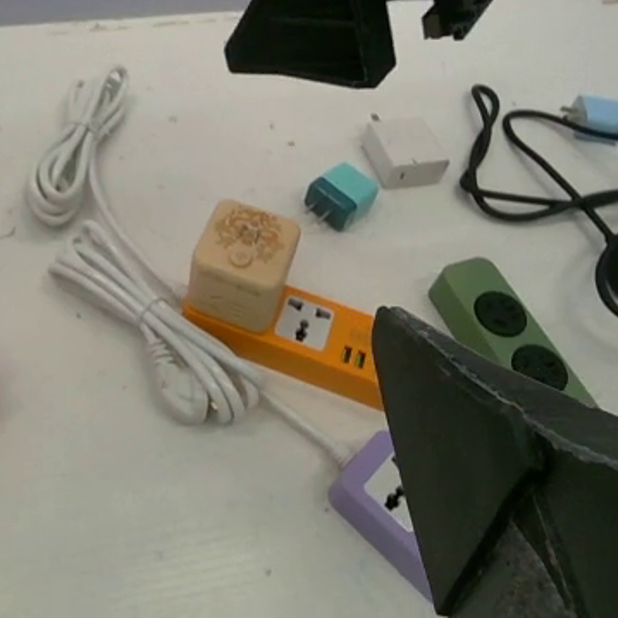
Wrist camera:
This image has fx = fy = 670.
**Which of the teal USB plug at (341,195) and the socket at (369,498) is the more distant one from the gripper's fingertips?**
The teal USB plug

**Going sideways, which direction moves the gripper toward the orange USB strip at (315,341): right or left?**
Right

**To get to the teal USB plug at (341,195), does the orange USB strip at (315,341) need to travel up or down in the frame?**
Up

